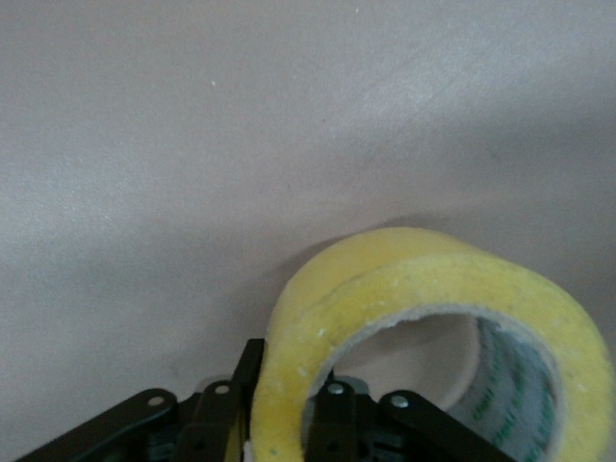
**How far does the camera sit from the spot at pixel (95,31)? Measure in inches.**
6 in

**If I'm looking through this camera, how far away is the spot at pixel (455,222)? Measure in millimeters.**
173 mm

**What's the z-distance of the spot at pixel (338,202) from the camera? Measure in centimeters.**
17 cm

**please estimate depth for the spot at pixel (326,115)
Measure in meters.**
0.16 m

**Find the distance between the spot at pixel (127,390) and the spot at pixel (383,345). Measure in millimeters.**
121 mm

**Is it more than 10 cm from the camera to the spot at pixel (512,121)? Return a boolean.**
true

